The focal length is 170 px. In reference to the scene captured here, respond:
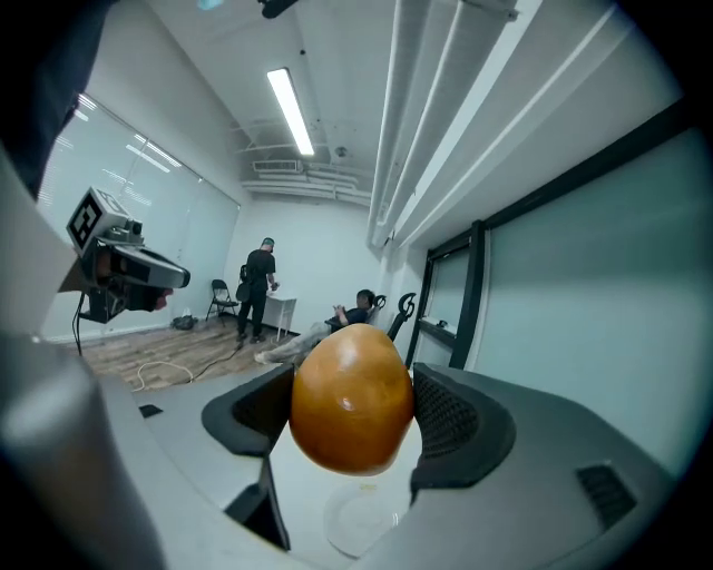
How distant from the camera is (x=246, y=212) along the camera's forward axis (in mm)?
3142

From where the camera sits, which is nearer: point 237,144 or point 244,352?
point 244,352

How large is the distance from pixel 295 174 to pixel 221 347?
3.02 metres

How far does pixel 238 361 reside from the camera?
5.547ft

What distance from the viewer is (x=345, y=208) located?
319.6 centimetres

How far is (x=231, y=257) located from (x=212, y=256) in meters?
0.55

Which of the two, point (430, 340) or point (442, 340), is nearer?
point (442, 340)

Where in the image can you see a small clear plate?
(359, 522)

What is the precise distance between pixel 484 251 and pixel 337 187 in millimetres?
2505

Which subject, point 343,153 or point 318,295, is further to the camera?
point 318,295

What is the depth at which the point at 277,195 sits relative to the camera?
3.21 meters

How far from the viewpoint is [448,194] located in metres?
1.10

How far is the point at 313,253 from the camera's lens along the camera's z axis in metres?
3.15

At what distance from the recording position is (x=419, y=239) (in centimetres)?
175.0

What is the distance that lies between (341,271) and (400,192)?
2.03 metres

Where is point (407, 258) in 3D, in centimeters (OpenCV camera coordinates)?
(62.8, -28.4, 200.5)

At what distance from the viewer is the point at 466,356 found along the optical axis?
1.01 m

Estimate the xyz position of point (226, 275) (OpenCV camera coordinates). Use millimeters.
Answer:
(-2701, -134, 3015)
